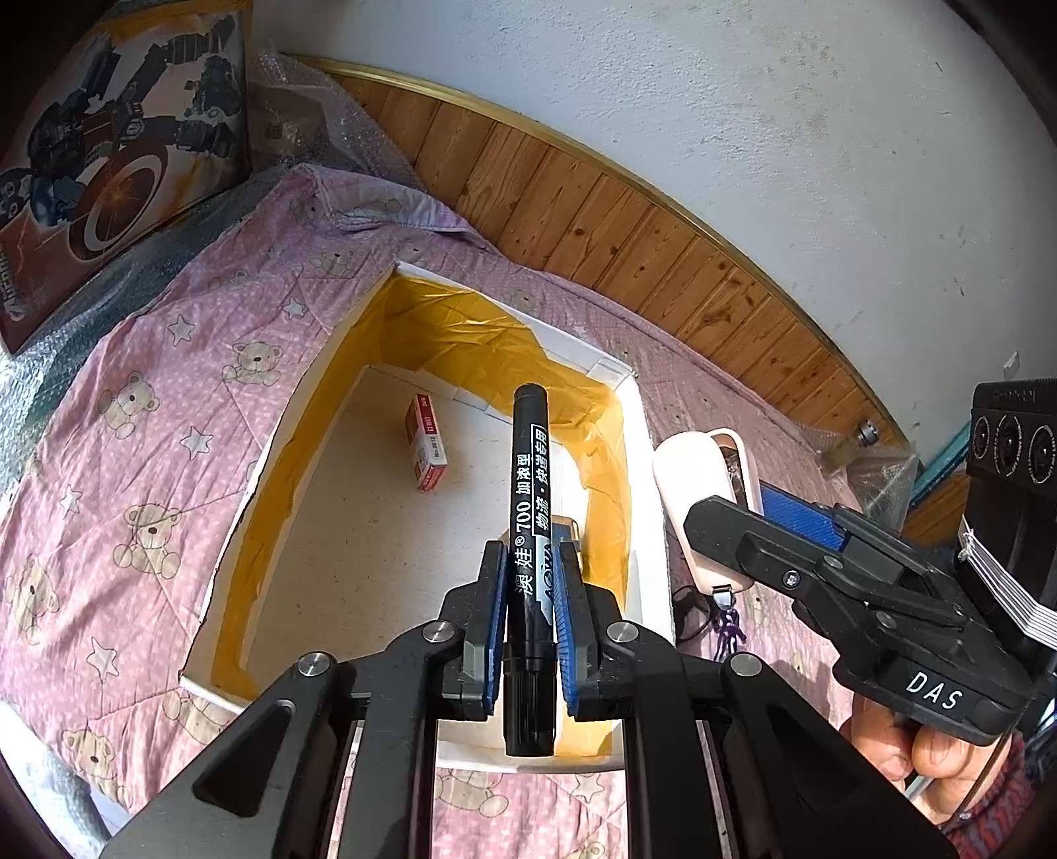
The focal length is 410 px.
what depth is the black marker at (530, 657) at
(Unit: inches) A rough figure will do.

I'd estimate 4 inches.

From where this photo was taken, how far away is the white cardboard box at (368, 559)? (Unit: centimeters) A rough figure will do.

That's 27 centimeters.

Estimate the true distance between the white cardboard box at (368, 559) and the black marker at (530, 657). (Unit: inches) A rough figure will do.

roughly 8 inches

